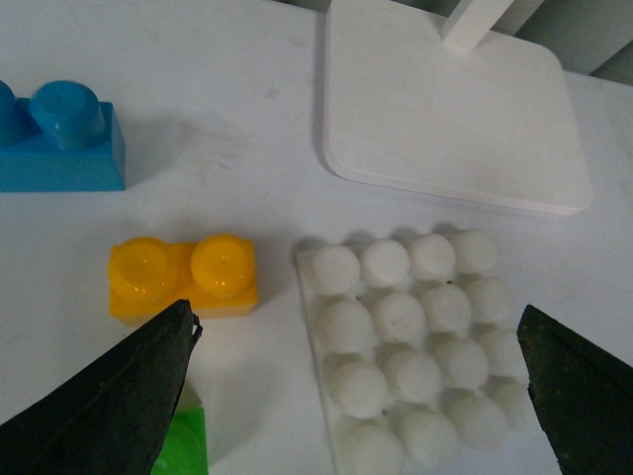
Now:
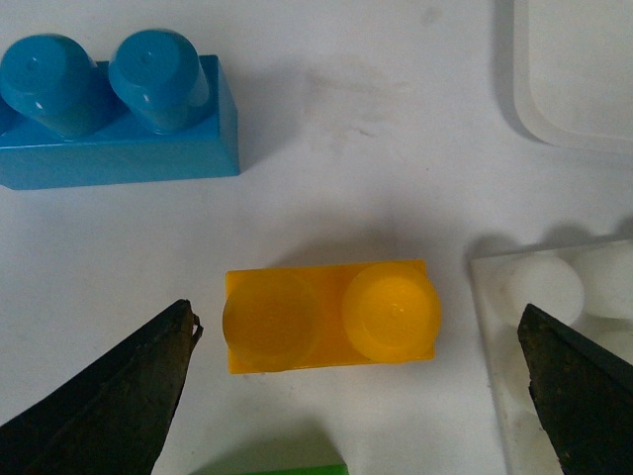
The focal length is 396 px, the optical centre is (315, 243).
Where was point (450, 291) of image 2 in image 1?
[281, 274]
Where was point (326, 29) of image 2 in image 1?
[197, 94]
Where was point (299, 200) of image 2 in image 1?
[171, 210]
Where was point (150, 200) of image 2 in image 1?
[48, 206]
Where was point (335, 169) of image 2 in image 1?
[199, 190]
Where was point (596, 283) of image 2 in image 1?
[368, 262]
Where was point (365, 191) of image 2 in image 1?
[221, 205]
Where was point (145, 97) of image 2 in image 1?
[56, 123]
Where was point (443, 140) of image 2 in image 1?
[278, 174]
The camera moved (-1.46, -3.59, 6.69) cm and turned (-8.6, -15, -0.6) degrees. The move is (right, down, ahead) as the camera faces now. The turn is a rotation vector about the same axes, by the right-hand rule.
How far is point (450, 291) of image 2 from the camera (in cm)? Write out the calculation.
In image 1: (281, 274)
Lens distortion: small
With the camera's turn undone = (281, 274) rotated by (8.6, 15, 0.6) degrees = (386, 214)
Shift in y = 214 − 291 = -77 px
Pixels from centre = 214 − 243 = -29 px
Depth = (focal length × move down − pixels from centre × move ahead) ÷ shift = (396 × (-3.59) − (-29) × 6.69) ÷ (-77) = (-1421.64 − (-194.01)) ÷ (-77) = -1227.63 ÷ (-77) = 15.9 cm
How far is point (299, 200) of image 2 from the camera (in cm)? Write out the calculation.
In image 1: (171, 210)
Lens distortion: small
With the camera's turn undone = (171, 210) rotated by (8.6, 15, 0.6) degrees = (279, 151)
Shift in y = 151 − 200 = -49 px
Pixels from centre = 151 − 243 = -92 px
Depth = (focal length × move down − pixels from centre × move ahead) ÷ shift = (396 × (-3.59) − (-92) × 6.69) ÷ (-49) = (-1421.64 − (-615.48)) ÷ (-49) = -806.16 ÷ (-49) = 16.5 cm
